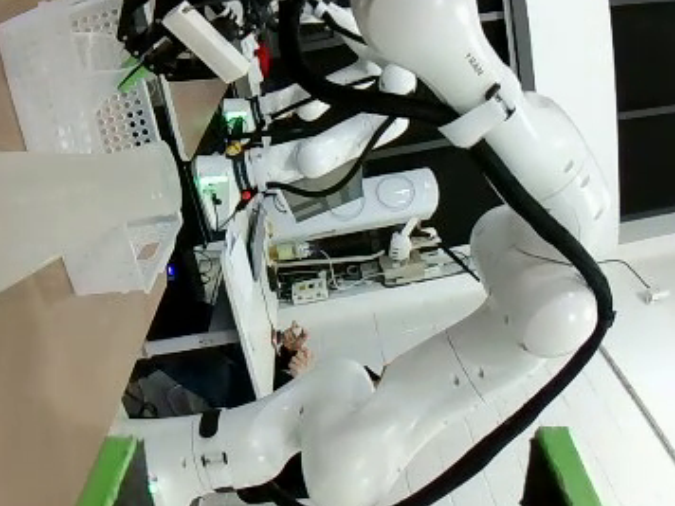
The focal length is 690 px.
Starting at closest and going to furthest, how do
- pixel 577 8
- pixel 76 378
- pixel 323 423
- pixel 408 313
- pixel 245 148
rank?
pixel 76 378 < pixel 323 423 < pixel 245 148 < pixel 577 8 < pixel 408 313

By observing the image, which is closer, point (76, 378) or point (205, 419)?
point (76, 378)

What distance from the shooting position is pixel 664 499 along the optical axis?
282.3cm

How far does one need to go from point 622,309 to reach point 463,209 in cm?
134.1

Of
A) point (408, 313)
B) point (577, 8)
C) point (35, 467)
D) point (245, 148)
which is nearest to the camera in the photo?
point (35, 467)

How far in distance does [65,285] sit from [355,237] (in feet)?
14.639

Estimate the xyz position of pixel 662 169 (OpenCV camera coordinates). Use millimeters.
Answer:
(2492, -641, 4847)

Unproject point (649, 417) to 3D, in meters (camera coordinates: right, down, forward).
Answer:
(1.630, 0.861, 3.272)

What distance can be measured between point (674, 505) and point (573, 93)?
9.162 feet

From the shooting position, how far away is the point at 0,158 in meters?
0.403

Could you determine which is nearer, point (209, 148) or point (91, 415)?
point (91, 415)

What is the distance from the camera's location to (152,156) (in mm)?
404

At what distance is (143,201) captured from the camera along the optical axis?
1.316 feet

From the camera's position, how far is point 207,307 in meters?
2.719

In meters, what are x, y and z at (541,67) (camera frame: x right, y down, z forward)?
(1.354, -1.236, 4.323)

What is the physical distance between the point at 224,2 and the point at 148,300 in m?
0.459

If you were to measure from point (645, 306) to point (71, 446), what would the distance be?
4278mm

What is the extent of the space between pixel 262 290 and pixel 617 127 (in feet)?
11.128

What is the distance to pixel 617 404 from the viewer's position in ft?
11.399

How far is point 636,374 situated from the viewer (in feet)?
11.946

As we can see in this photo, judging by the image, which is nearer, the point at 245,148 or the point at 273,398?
the point at 273,398

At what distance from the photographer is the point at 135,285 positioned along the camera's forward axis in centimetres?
61.6

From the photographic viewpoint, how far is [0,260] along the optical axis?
405mm
